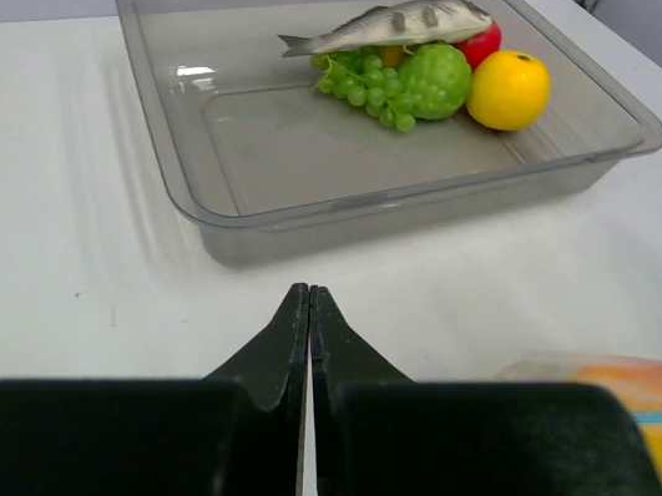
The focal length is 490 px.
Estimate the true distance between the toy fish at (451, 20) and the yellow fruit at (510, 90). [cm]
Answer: About 8.9 centimeters.
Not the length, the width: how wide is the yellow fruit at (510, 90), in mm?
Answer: About 74 millimeters.
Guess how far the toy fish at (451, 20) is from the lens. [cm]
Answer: About 47.0 centimeters.
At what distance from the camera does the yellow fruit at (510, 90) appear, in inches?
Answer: About 18.5 inches.
